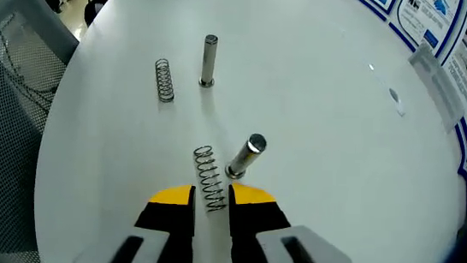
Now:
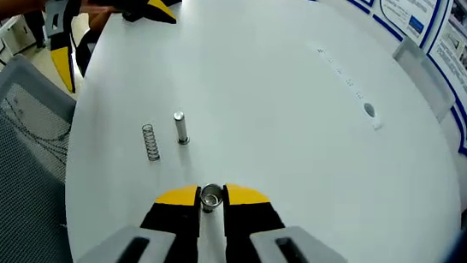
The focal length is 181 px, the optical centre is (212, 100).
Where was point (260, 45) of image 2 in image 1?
[288, 15]
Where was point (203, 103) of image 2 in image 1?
[230, 51]
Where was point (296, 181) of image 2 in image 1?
[337, 150]
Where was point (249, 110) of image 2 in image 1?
[282, 65]
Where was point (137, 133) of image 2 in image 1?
[147, 72]
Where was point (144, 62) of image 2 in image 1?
[163, 11]
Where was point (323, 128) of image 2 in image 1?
[357, 101]
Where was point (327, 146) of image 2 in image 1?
[362, 119]
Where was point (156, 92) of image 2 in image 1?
[175, 36]
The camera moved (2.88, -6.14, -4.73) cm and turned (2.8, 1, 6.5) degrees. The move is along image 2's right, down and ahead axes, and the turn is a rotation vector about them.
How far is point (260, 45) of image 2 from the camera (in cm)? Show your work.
Match in image 1: (288, 15)
Lens distortion: too large to triangulate
Depth ≈ 41.0 cm
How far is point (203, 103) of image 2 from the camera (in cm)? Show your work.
Match in image 1: (230, 51)
Lens distortion: small
With the camera's turn undone = (230, 51) rotated by (-2.8, -1, -6.5) degrees = (222, 59)
Shift in y = 59 − 103 = -44 px
Pixels from centre = 59 − 100 = -41 px
Depth = (focal length × move down − pixels from centre × move ahead) / shift = (181 × (-6.14) − (-41) × (-4.73)) / (-44) = (-1111.34 − 193.93) / (-44) = -1305.27 / (-44) = 29.7 cm
